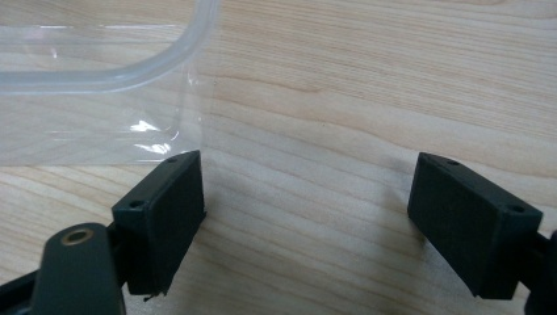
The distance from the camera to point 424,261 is 9.4 centimetres.
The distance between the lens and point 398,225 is 10.0 centimetres.
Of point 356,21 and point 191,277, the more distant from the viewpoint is point 356,21.
